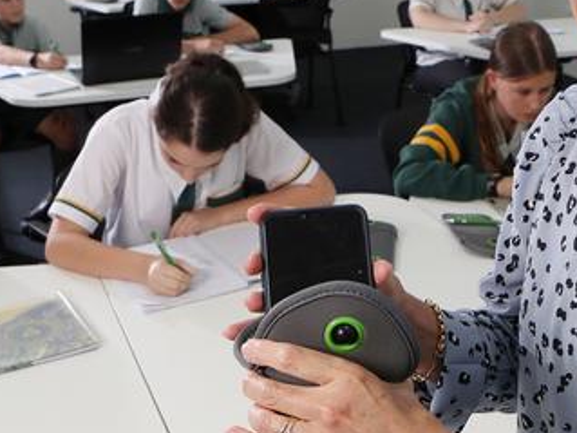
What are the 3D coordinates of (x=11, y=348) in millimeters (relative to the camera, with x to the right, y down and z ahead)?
(-529, 254, 1886)

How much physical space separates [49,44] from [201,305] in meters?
2.92

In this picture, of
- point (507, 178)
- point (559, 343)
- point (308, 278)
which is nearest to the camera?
point (559, 343)

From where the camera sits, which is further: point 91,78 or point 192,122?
point 91,78

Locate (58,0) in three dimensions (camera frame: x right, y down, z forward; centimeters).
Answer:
(-166, -157, 699)

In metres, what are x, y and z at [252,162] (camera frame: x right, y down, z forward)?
(-0.10, -0.15, 2.63)

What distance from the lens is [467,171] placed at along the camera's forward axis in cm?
261

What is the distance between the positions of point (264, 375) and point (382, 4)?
742 cm

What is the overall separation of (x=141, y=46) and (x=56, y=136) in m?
0.68

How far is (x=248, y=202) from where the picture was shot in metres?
2.54

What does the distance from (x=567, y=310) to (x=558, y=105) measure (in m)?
0.29

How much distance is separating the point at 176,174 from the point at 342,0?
18.5 feet

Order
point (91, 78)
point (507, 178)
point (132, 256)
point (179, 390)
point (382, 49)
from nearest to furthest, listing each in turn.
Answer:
point (179, 390)
point (132, 256)
point (507, 178)
point (91, 78)
point (382, 49)

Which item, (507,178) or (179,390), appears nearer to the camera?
(179,390)

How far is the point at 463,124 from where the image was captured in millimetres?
2729

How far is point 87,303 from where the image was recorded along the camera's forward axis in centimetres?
207

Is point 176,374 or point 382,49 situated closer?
point 176,374

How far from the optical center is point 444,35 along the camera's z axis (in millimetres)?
4987

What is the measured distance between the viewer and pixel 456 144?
8.85ft

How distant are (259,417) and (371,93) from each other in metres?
6.05

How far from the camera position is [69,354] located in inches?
73.4

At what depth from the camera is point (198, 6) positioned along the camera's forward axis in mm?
4823

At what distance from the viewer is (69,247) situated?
221 cm
